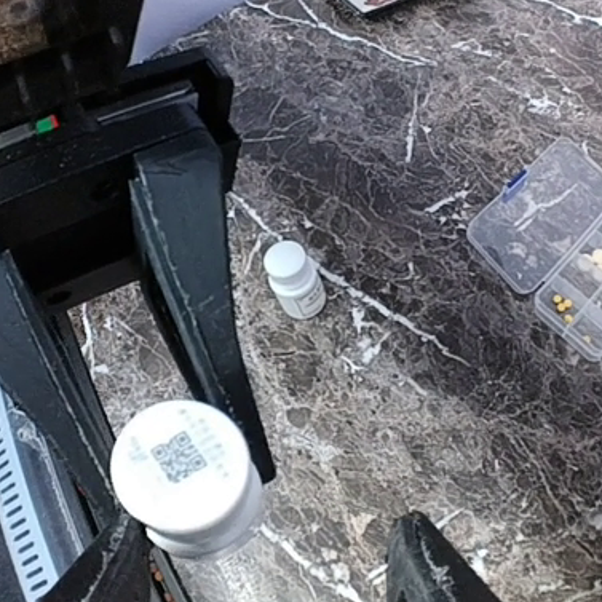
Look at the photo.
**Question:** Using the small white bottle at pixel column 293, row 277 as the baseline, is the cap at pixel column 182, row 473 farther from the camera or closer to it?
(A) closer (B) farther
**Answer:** A

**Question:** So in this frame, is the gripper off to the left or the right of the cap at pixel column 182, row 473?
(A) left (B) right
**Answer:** B

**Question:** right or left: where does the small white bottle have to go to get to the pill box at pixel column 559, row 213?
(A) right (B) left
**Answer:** A

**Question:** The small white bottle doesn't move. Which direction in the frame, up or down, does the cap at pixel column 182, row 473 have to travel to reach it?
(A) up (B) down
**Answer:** A

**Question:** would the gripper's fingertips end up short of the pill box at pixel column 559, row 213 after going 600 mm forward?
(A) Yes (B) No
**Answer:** B

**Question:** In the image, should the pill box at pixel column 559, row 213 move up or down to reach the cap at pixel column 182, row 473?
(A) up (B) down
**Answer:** B

